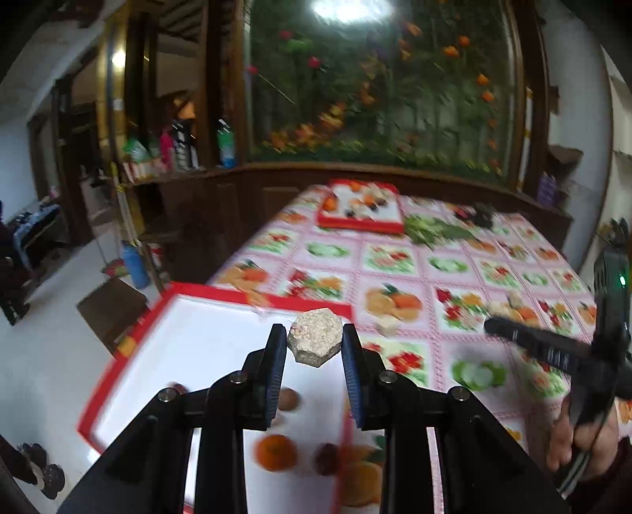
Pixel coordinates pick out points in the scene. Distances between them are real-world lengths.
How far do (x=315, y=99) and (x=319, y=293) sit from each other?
49.91 inches

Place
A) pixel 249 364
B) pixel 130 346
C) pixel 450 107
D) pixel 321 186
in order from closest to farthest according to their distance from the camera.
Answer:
pixel 249 364, pixel 130 346, pixel 321 186, pixel 450 107

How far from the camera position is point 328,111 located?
3.842ft

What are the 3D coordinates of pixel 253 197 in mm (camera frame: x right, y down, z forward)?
(-380, -449, 1469)

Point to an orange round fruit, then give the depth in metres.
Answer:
[275,452], 0.141 metres

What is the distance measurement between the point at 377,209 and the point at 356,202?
0.205 ft

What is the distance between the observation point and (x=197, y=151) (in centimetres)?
140.1

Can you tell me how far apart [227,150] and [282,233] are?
111.3 centimetres

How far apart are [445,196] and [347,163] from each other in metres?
0.603

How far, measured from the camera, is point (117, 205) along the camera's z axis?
4.831 feet

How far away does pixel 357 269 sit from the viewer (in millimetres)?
411

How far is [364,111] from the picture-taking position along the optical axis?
3.768 ft

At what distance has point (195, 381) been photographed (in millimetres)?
216

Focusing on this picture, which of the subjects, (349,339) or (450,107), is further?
(450,107)

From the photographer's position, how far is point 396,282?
1.244 feet

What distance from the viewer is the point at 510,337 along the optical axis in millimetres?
175

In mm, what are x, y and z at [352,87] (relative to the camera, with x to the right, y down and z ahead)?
(219, -997, 1071)

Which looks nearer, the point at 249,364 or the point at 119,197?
the point at 249,364
